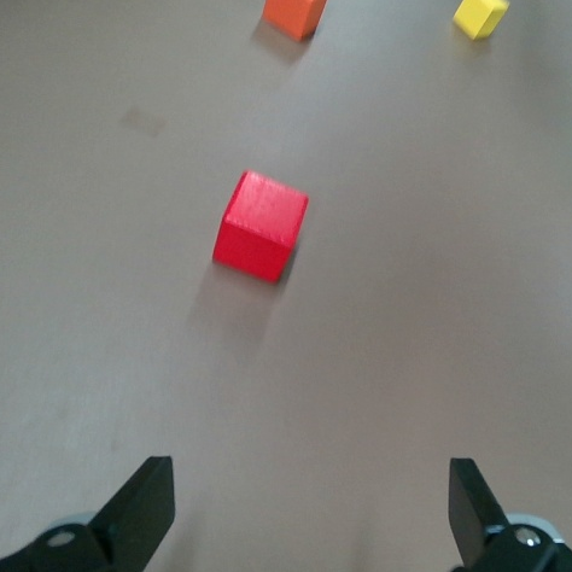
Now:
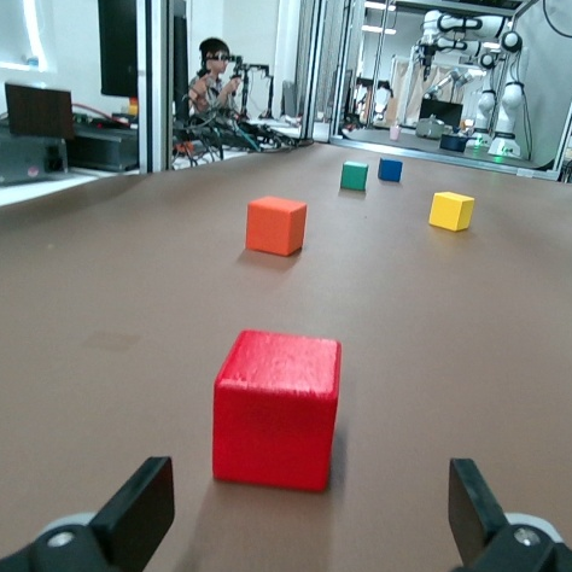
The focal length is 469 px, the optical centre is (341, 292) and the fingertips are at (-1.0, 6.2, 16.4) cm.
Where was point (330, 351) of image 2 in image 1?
[298, 205]
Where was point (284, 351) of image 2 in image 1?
[268, 198]
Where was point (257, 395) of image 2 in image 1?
[247, 232]
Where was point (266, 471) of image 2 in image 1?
[244, 265]
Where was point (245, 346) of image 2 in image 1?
[244, 187]
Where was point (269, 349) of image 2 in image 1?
[259, 193]
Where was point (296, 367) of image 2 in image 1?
[274, 214]
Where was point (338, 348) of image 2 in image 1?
[305, 201]
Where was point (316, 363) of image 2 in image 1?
[287, 214]
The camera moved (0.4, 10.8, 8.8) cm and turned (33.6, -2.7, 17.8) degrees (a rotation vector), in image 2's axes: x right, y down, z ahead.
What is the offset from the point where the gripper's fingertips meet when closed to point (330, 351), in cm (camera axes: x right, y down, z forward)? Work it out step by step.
In image 1: (298, 205)
Lens distortion: small
With the camera's turn undone = (298, 205) rotated by (-33.6, 2.7, -17.8) degrees = (338, 503)
Parallax in y = 503 − 351 = 152 px
Pixels from centre = 503 − 292 = 211 px
Depth = (focal length × move down − pixels from centre × move ahead) ÷ parallax = (469 × 10.8 − 211 × 8.8) ÷ 152 = (5065.2 − 1856.8) ÷ 152 = 3208.4 ÷ 152 = 21.1 cm
Right of the camera = (x − centre x) × depth ÷ focal length = (330 − 341) × 21.1 ÷ 469 = -0.5 cm
Down from the camera = (y − centre y) × depth ÷ focal length = (351 − 292) × 21.1 ÷ 469 = 2.7 cm
From the fingertips = (right, down, depth) − fingertips = (-0.5, 2.7, 21.1) − (-1.0, 6.2, 16.4) = (0.5, -3.5, 4.7) cm
Would closing now pinch that exact spot? no
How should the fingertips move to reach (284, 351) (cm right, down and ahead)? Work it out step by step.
In image 1: (268, 198)
Lens distortion: small
With the camera's turn undone = (268, 198) rotated by (-33.6, 2.7, -17.8) degrees = (305, 505)
Parallax in y = 505 − 351 = 154 px
Pixels from centre = 505 − 292 = 213 px
Depth = (focal length × move down − pixels from centre × move ahead) ÷ parallax = (469 × 10.8 − 213 × 8.8) ÷ 154 = (5065.2 − 1874.4) ÷ 154 = 3190.8 ÷ 154 = 20.7 cm
Right of the camera = (x − centre x) × depth ÷ focal length = (284 − 341) × 20.7 ÷ 469 = -2.5 cm
Down from the camera = (y − centre y) × depth ÷ focal length = (351 − 292) × 20.7 ÷ 469 = 2.6 cm
From the fingertips = (right, down, depth) − fingertips = (-2.5, 2.6, 20.7) − (-1.0, 6.2, 16.4) = (-1.5, -3.6, 4.3) cm
Would closing now pinch that exact spot? no
